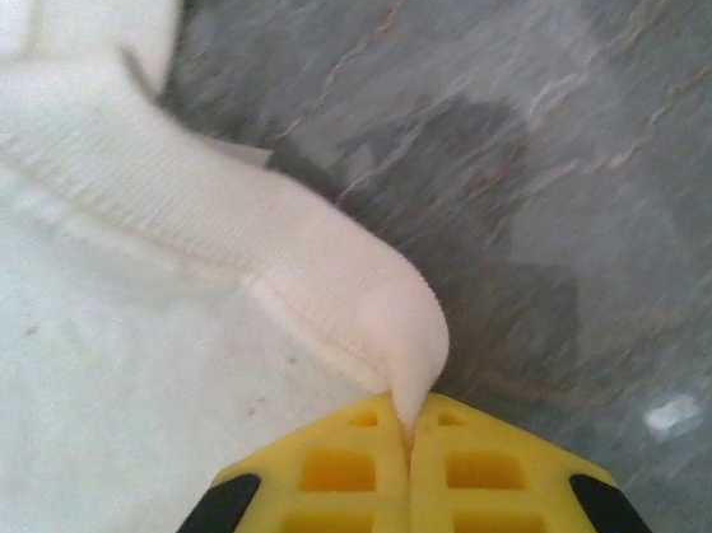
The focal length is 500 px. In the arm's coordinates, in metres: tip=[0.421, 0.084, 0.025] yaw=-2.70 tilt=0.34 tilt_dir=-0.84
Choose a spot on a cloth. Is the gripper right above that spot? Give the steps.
Cloth: pixel (196, 309)
Going straight down, the gripper lands at: (418, 402)
Gap right in the image ≈ -0.043 m
Gap up in the image ≈ 0.019 m
Image right, in the arm's axes = (cos(yaw), sin(yaw)) = (cos(-2.70), sin(-2.70)) = (-0.904, -0.427)
Image up, in the arm's axes = (-sin(yaw), cos(yaw)) = (0.427, -0.904)
Move = gap right × image right + gap up × image up = -0.043 × (-0.904, -0.427) + 0.019 × (0.427, -0.904) = (0.047, 0.001) m
New position = tip + move = (0.421, 0.084) + (0.047, 0.001) = (0.468, 0.085) m
Distance to move = √(0.047² + 0.001²) = 0.047 m
Lined up (within 0.02 m)? 0.047 ≥ 0.02, so no
